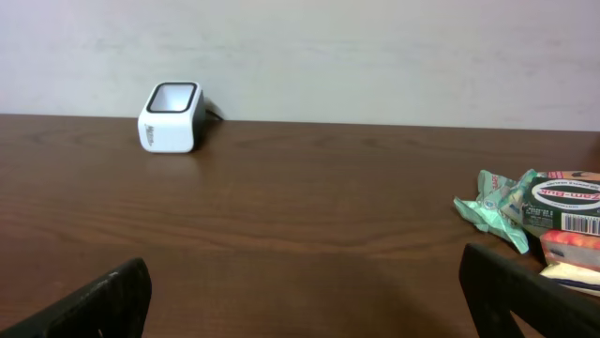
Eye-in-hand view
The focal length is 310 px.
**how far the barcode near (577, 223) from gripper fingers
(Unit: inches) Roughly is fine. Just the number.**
12

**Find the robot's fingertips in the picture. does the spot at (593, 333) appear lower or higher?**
lower

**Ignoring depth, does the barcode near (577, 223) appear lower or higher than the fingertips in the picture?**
higher

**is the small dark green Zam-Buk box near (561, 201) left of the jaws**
no

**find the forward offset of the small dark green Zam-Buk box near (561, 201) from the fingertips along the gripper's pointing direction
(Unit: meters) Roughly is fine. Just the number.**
0.18

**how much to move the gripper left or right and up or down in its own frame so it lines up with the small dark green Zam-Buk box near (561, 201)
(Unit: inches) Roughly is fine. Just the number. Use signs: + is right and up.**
10, -3

